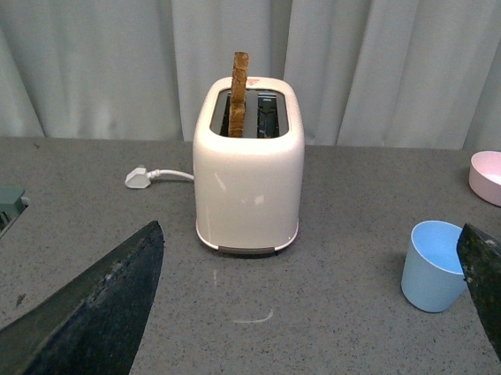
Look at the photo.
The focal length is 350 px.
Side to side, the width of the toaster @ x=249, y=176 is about 12 cm.
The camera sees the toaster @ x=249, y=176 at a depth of 38 cm.
